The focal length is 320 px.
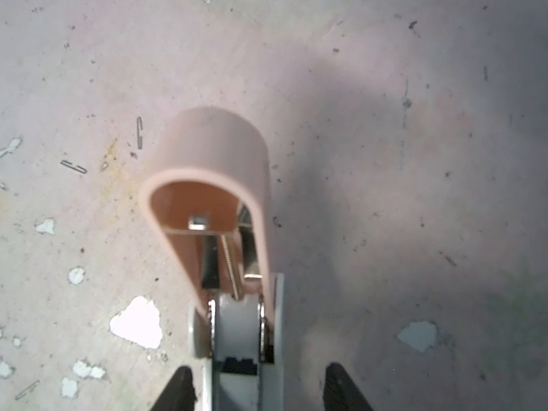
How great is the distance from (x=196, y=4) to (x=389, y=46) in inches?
2.96

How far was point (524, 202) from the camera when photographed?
109mm

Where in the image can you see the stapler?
(225,197)

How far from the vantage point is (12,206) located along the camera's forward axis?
0.128m

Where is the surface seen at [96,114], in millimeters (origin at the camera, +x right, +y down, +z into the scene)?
(-73, -35, 126)

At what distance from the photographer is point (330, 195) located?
11.5 cm

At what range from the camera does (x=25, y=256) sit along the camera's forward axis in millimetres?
126

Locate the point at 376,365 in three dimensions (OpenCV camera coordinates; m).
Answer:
(0.034, 0.050, 0.111)

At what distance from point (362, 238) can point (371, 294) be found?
0.018m

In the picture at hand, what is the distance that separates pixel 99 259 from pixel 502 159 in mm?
149

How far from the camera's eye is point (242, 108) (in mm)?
120

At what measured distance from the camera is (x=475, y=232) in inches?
4.35

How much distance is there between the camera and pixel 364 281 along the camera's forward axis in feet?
0.370

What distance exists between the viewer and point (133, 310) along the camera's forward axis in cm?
12.0

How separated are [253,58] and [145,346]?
110mm
